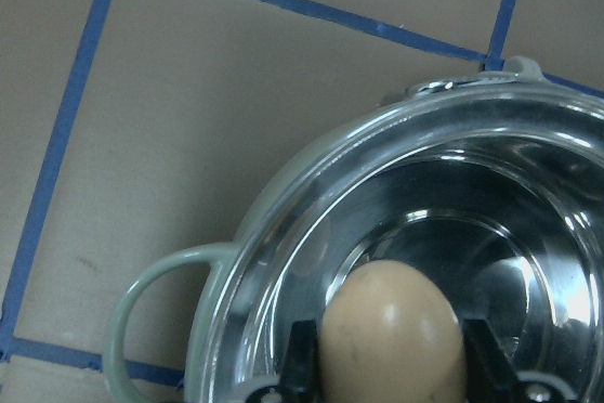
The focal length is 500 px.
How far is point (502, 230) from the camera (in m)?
0.286
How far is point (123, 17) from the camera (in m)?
0.296
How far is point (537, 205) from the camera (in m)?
0.271
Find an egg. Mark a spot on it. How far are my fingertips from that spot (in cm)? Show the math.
Where the fingertips would meet: at (388, 351), depth ≈ 16.0 cm
Egg: at (391, 343), depth ≈ 13.0 cm
Ahead = object depth - fingertip depth = 13.0 - 16.0 = -3.0 cm
Right of the fingertips ≈ -0.1 cm
Down from the fingertips ≈ -1.3 cm
Straight-line distance = sqrt(ahead^2 + right^2 + down^2) = sqrt((-3.0)^2 + (-0.1)^2 + (-1.3)^2) = 3.3 cm
